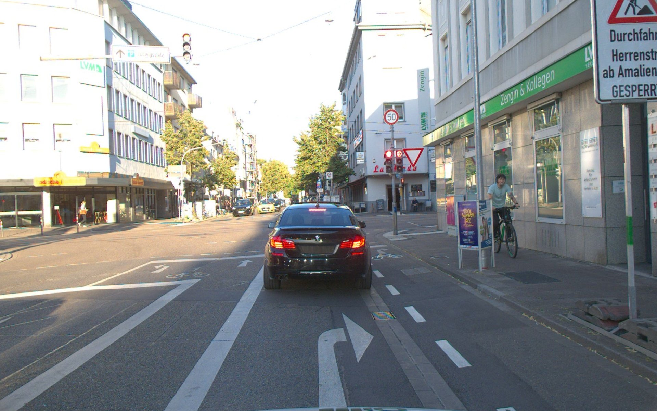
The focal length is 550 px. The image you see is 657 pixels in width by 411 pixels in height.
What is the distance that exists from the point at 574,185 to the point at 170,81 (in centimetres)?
5157

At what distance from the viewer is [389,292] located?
30.0 ft

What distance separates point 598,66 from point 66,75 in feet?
127

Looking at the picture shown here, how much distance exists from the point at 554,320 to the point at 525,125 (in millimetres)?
8128

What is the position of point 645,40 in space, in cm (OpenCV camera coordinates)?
(296, -145, 524)

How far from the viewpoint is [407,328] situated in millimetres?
6819

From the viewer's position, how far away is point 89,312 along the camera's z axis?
7.88m

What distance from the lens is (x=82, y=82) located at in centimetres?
3779

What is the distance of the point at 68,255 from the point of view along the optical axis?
710 inches

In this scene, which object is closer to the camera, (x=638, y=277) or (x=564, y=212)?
(x=638, y=277)

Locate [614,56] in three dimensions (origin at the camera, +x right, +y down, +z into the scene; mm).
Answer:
(2647, -1309, 5221)

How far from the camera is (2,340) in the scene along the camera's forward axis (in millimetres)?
6325

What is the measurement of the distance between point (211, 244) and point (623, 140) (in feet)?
46.3

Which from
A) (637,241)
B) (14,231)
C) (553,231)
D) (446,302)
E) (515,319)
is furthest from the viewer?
(14,231)

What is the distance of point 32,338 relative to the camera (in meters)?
6.43

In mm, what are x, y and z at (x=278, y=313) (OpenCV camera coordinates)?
(-780, 1483, 7696)

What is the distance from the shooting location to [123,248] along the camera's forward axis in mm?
19058

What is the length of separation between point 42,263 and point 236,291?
930cm

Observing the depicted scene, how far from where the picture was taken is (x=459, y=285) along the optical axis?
362 inches

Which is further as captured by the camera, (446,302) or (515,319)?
(446,302)

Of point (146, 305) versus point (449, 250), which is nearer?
point (146, 305)

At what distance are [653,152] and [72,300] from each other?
30.4 feet

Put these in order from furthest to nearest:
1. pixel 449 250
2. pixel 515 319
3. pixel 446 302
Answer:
pixel 449 250 > pixel 446 302 > pixel 515 319
